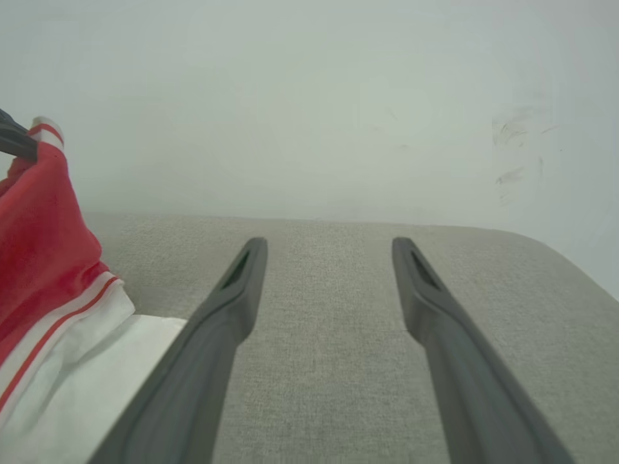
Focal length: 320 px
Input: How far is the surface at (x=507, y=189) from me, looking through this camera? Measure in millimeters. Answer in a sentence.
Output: The distance from the camera to the surface at (x=507, y=189) is 568 mm.
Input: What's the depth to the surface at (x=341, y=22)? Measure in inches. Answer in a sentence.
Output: The surface at (x=341, y=22) has a depth from the camera of 18.1 in.
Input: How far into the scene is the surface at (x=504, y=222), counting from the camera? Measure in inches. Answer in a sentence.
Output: The z-distance from the camera to the surface at (x=504, y=222) is 23.6 in.
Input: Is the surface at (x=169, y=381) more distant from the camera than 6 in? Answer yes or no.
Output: no
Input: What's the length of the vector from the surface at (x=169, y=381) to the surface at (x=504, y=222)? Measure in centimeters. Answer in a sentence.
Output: Taking depth into account, the surface at (x=169, y=381) and the surface at (x=504, y=222) are 68.0 cm apart.
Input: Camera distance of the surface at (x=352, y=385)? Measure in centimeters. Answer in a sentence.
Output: The range from the camera to the surface at (x=352, y=385) is 20.6 cm.
